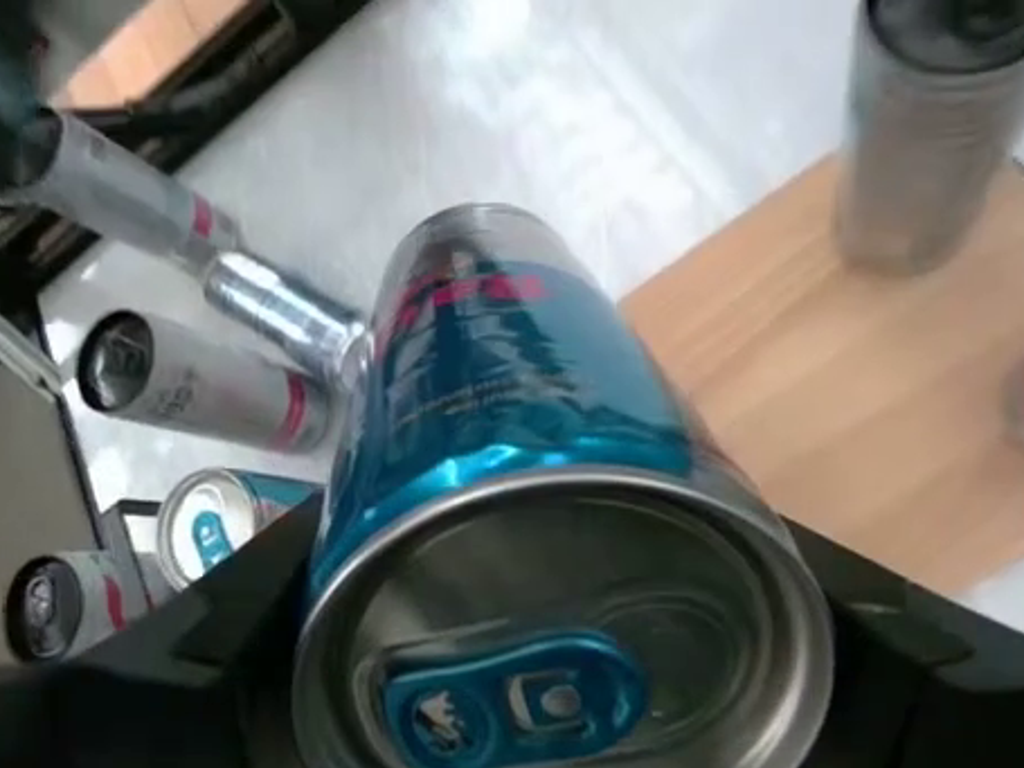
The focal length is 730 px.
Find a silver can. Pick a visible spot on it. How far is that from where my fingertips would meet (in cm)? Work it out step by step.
Where the fingertips would meet: pixel (538, 530), depth ~ 10.9 cm
Silver can: pixel (165, 379), depth ~ 36.4 cm
Ahead = object depth - fingertip depth = 36.4 - 10.9 = 25.5 cm
Right of the fingertips ~ -16.2 cm
Down from the fingertips ~ -3.2 cm
Straight-line distance = sqrt(ahead**2 + right**2 + down**2) = sqrt(25.5**2 + (-16.2)**2 + (-3.2)**2) = 30.4 cm
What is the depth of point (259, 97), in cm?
60.5
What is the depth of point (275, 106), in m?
0.595
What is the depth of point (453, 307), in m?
0.103
